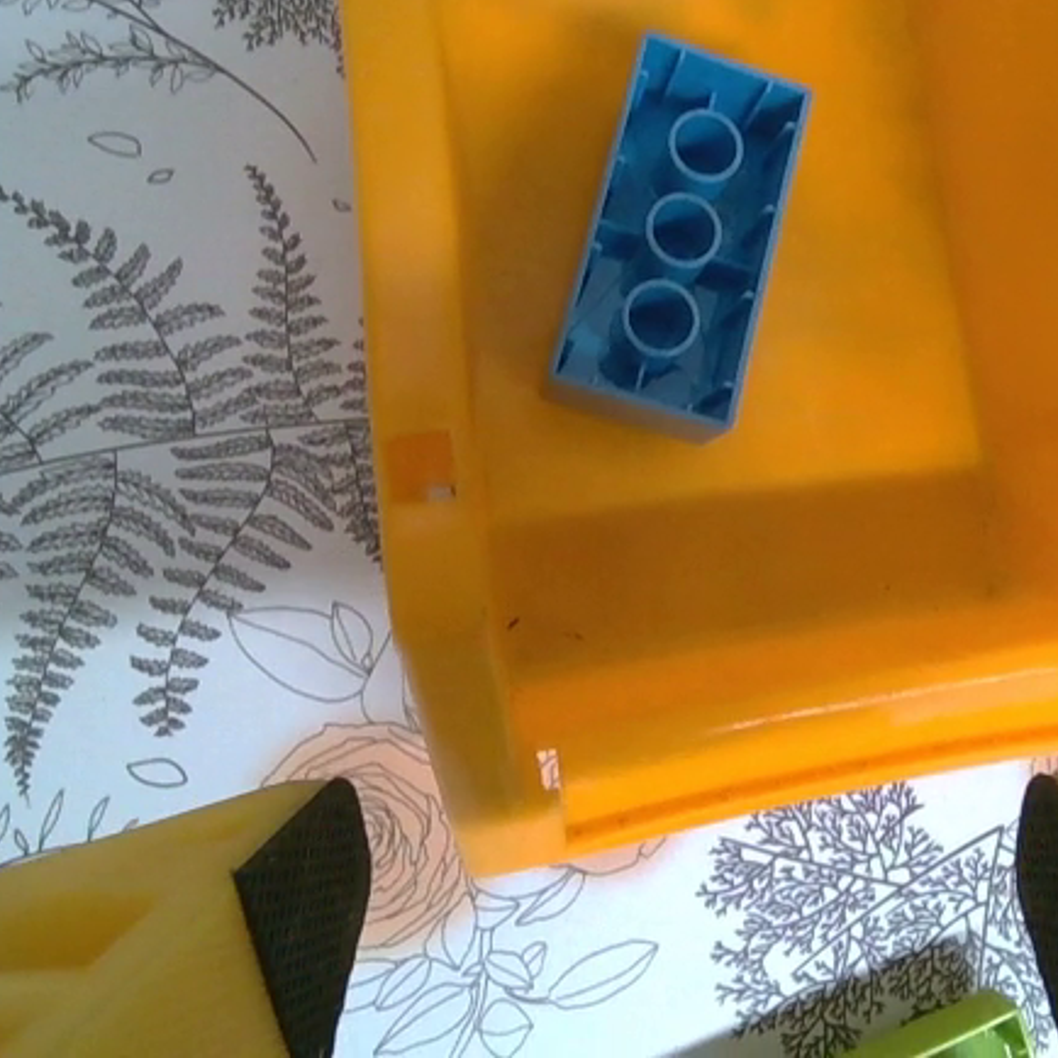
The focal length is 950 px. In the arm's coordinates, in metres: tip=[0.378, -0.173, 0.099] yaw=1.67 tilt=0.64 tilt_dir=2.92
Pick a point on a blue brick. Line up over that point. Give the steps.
Blue brick: pixel (683, 230)
Spot straight below the gripper: (634, 771)
Gap right in the picture ≈ 0.015 m
Gap up in the picture ≈ 0.088 m
Picture right, in the arm's axes = (cos(yaw), sin(yaw)) = (cos(1.67), sin(1.67)) = (-0.099, 0.995)
Picture up, in the arm's axes = (-sin(yaw), cos(yaw)) = (-0.995, -0.099)
Move = gap right × picture right + gap up × picture up = 0.015 × (-0.099, 0.995) + 0.088 × (-0.995, -0.099) = (-0.089, 0.006) m
Target = tip + move = (0.378, -0.173) + (-0.089, 0.006) = (0.289, -0.167) m
Distance to move = √((-0.089)² + 0.006²) = 0.089 m
Lined up to begin with (within 0.02 m)? 0.089 ≥ 0.02, so no
